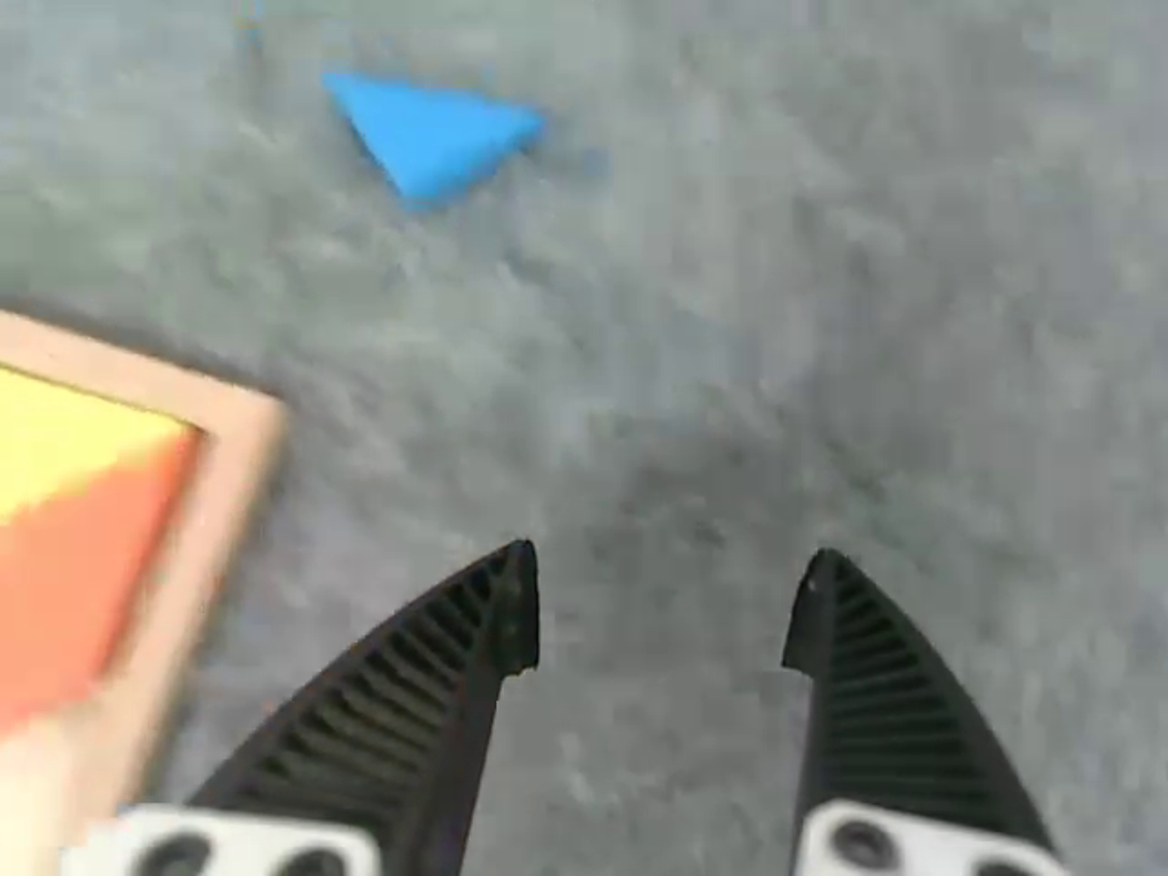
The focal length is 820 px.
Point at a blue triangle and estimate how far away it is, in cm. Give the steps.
Pixel: (435, 132)
Endpoints: (416, 207), (435, 88)
Span in the image = √((435 - 416)² + (207 - 88)²) = 121 px
True span ≈ 2.6 cm
Depth = focal length × true span / span in the image = 820 × 2.6 / 121 = 17.6 cm
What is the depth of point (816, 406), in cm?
17.5
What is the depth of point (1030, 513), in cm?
17.6
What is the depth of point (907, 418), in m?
0.176
